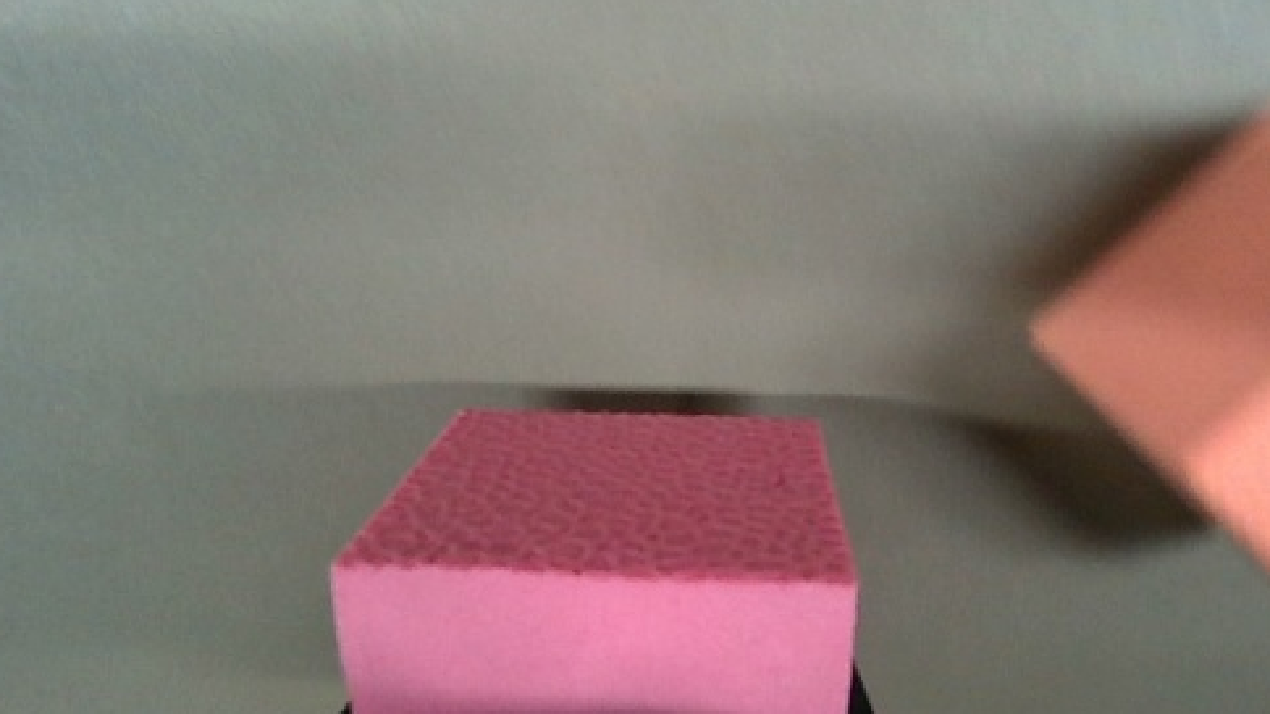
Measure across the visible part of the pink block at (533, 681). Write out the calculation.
True span ≈ 5.7 cm
Opposite edges: (347, 681), (848, 681)
Span in pixels = 848 − 347 = 501 px
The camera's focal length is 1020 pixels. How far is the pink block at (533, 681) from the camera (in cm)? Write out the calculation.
Depth = focal length × true span ÷ span in pixels = 1020 × 5.7 ÷ 501 = 11.6 cm
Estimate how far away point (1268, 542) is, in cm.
13.1
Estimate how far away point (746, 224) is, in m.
0.18
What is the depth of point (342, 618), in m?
0.11
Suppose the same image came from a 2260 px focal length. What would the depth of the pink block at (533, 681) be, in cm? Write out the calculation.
Depth = focal length × true span ÷ span in pixels = 2260 × 5.7 ÷ 501 = 25.7 cm
